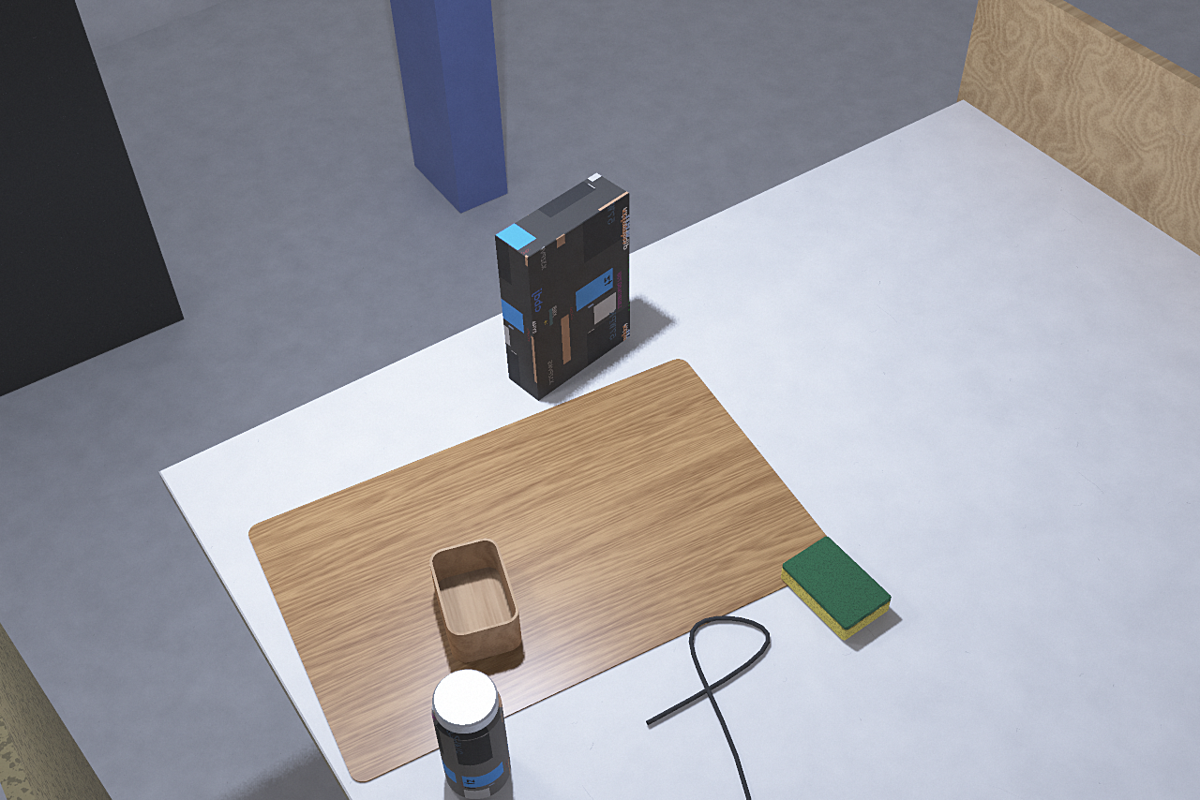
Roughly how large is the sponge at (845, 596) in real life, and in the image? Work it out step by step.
Physical size ≈ 10.6 cm
Opposite edges: (801, 552), (870, 621)
Apparent size = √((870 - 801)² + (621 - 552)²) = 98 px
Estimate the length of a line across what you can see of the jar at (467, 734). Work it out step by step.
Physical size ≈ 6.1 cm
Opposite edges: (438, 741), (504, 726)
Apparent size = √((504 - 438)² + (741 - 726)²) = 68 px
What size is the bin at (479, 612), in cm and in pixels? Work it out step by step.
Physical size ≈ 12.9 cm
Opposite edges: (461, 543), (491, 655)
Apparent size = √((491 - 461)² + (655 - 543)²) = 116 px
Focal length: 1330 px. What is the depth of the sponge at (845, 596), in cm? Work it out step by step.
Depth = focal length × physical size / apparent size = 1330 × 10.6 / 98 = 143.9 cm
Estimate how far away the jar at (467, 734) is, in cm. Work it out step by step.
Depth = focal length × physical size / apparent size = 1330 × 6.1 / 68 = 119.3 cm
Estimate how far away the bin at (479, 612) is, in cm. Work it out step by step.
Depth = focal length × physical size / apparent size = 1330 × 12.9 / 116 = 147.9 cm
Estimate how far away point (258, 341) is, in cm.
302.4
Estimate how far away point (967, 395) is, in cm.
163.9
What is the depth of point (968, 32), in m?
3.84
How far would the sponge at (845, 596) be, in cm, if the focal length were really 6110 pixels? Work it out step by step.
Depth = focal length × physical size / apparent size = 6110 × 10.6 / 98 = 660.9 cm
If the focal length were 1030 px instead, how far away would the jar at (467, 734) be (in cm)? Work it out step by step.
Depth = focal length × physical size / apparent size = 1030 × 6.1 / 68 = 92.4 cm
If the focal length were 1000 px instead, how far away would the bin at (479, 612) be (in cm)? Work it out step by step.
Depth = focal length × physical size / apparent size = 1000 × 12.9 / 116 = 111.2 cm
